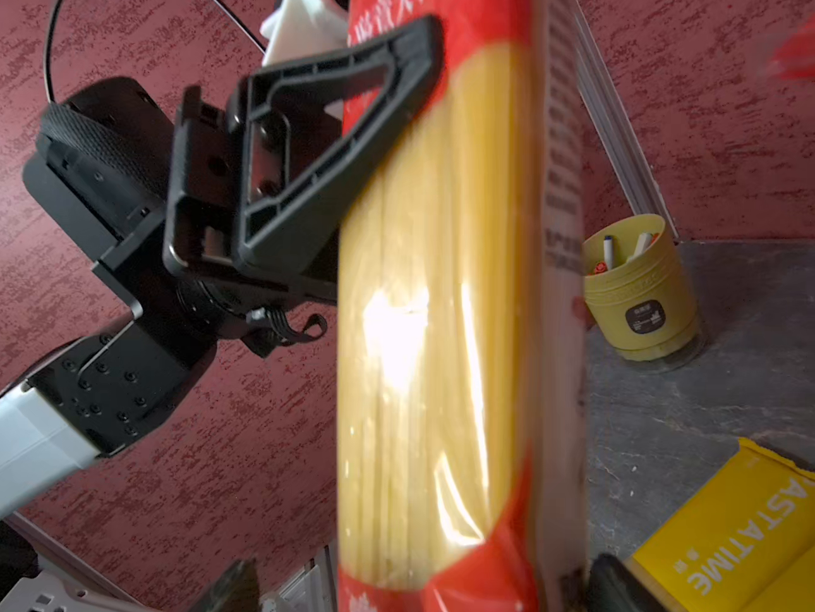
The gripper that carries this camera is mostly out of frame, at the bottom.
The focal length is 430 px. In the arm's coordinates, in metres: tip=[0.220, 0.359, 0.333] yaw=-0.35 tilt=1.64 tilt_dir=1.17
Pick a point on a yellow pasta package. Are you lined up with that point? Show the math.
Yellow pasta package: pixel (463, 526)
Where the gripper would land if lowered straight down: (418, 586)
Error right in the picture ~ 0.020 m
Error up in the picture ~ -0.005 m (as if seen from straight overhead; perspective puts the point's pixel above the landing spot)
Picture right, in the arm's axes = (cos(yaw), sin(yaw)) = (cos(-0.35), sin(-0.35)) = (0.939, -0.343)
Picture up, in the arm's axes = (-sin(yaw), cos(yaw)) = (0.343, 0.939)
Move = error right * picture right + error up * picture up = 0.020 * (0.939, -0.343) + (-0.005) * (0.343, 0.939) = (0.017, -0.012) m
Goal = tip + move = (0.220, 0.359) + (0.017, -0.012) = (0.237, 0.347) m
Length of the move = sqrt(0.017**2 + (-0.012)**2) = 0.021 m
Lined up (within 0.02 m)? 0.021 >= 0.02, so no
